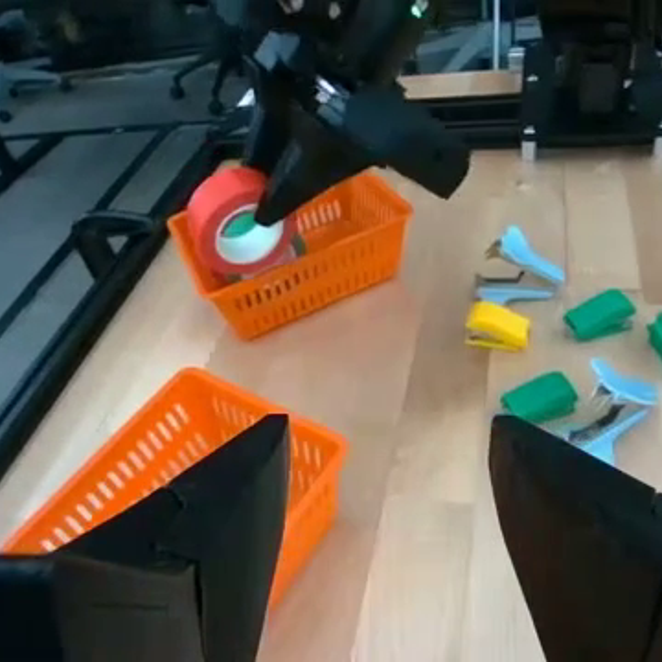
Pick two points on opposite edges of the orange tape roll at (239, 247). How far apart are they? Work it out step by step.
True size ≈ 6.8 cm
Opposite edges: (207, 179), (264, 269)
Size in the image = √((264 - 207)² + (269 - 179)²) = 107 px
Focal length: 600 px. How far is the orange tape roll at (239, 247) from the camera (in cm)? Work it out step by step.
Depth = focal length × true size / size in the image = 600 × 6.8 / 107 = 38.1 cm
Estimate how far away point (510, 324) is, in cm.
36.4
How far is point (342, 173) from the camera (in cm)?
33.0
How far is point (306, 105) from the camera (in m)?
0.301
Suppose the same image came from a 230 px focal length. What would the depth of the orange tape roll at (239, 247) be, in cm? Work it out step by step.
Depth = focal length × true size / size in the image = 230 × 6.8 / 107 = 14.6 cm
